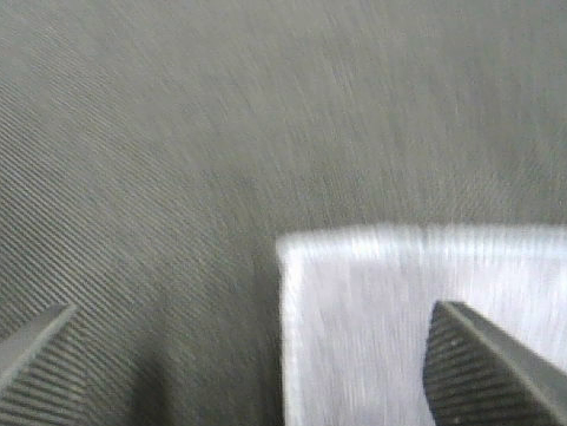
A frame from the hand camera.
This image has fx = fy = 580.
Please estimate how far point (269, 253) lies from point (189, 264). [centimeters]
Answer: I get 2.9 cm.
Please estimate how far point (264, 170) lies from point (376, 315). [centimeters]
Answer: I get 7.6 cm.
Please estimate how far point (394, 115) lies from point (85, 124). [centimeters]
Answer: I get 13.6 cm.
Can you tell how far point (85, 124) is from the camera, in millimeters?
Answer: About 253 mm from the camera.
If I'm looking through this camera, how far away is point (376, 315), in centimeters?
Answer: Roughly 19.5 cm.
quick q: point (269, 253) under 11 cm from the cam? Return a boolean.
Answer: False
